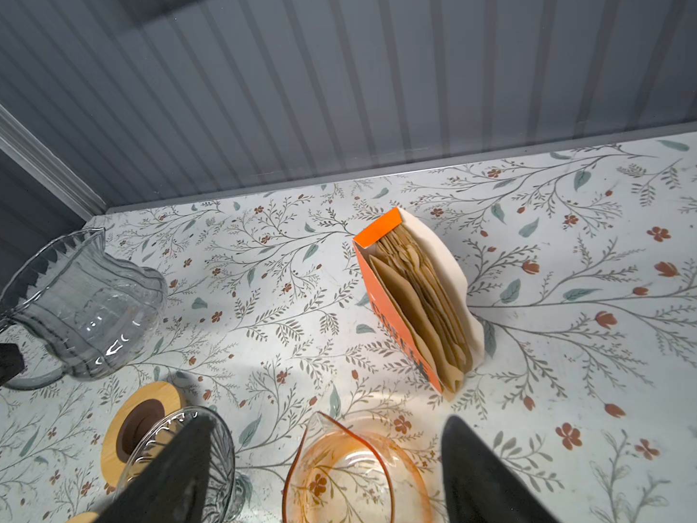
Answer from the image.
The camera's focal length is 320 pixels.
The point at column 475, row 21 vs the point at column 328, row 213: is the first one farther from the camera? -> No.
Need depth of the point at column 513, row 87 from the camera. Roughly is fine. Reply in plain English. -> Measured from the camera, the point at column 513, row 87 is 42 centimeters away.
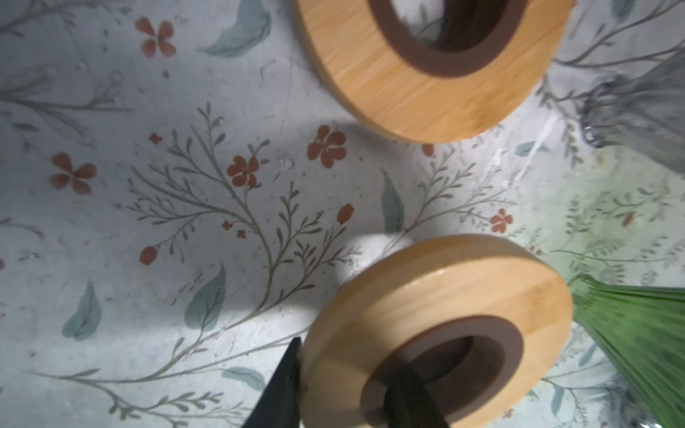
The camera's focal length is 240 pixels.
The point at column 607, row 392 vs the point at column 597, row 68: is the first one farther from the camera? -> Yes.
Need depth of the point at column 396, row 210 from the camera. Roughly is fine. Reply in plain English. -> Measured from the camera, the point at column 396, row 210 is 12 centimeters away.
